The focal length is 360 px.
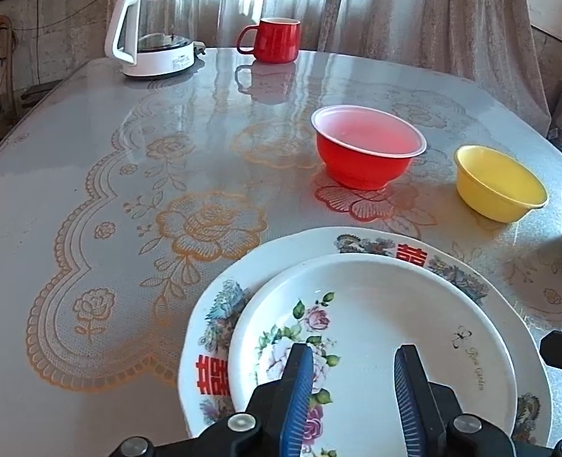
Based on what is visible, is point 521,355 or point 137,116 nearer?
point 521,355

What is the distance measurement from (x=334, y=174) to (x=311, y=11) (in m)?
1.626

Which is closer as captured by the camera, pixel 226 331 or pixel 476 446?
pixel 476 446

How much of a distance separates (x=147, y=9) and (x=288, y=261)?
51.9 centimetres

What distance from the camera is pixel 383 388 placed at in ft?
0.581

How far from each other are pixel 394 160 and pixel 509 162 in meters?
0.183

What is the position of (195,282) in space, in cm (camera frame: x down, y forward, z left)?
(3.7, 24.5, 6.0)

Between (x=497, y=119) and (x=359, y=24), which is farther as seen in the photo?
(x=359, y=24)

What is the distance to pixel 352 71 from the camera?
0.672 meters

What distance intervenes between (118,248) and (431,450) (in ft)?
0.856

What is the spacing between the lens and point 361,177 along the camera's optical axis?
1.062ft

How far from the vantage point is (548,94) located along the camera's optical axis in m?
2.009

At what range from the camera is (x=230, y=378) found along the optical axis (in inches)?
6.05

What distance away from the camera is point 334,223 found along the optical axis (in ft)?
0.995

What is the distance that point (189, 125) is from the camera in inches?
16.84

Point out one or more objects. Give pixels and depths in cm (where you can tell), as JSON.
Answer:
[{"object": "bench", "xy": [33, 214]}, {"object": "larger plate", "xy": [384, 249], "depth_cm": 22.9}]

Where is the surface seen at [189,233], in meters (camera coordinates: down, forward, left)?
(0.003, 0.281, 0.073)

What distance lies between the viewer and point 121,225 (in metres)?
0.283
